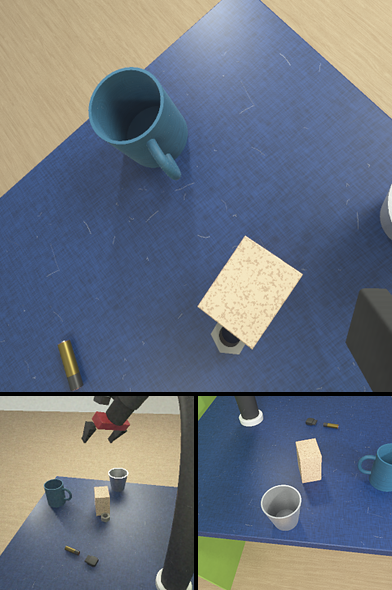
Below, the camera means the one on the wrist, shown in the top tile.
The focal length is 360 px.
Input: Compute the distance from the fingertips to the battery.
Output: 34.9 centimeters.
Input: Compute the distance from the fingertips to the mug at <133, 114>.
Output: 35.5 centimeters.
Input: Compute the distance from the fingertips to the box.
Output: 19.8 centimeters.
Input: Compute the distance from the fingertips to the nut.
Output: 28.0 centimeters.
